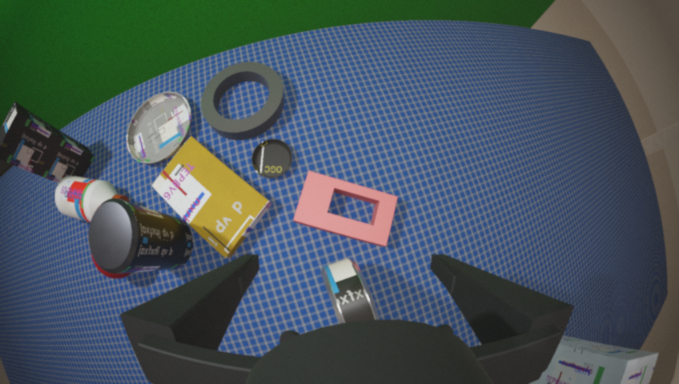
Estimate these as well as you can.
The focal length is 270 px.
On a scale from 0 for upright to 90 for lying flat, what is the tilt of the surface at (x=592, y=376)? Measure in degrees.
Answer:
Around 0 deg.
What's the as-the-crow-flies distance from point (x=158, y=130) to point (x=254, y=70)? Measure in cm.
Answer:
Around 16 centimeters.
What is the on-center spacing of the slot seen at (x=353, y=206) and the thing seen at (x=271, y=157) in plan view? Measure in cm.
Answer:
Around 11 centimeters.
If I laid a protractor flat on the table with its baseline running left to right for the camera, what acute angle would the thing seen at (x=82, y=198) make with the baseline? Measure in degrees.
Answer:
Around 5 deg.
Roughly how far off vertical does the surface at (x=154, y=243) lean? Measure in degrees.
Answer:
Around 0 deg.
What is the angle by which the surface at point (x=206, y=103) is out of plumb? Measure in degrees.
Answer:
Around 90 deg.
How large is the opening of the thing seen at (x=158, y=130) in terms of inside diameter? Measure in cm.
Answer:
Around 11 centimeters.
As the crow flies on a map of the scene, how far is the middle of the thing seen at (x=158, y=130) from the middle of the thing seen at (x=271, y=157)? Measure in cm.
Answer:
Around 18 centimeters.
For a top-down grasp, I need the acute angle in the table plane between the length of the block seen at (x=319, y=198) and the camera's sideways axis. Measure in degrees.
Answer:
Around 15 deg.
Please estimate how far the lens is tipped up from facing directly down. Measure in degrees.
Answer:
Around 14 deg.
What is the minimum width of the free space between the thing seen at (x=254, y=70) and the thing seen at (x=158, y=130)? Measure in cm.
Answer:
Around 2 centimeters.
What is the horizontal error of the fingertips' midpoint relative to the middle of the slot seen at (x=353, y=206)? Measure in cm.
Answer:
Around 6 centimeters.
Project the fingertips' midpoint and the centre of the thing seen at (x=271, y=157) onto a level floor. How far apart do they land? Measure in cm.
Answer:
Around 14 centimeters.
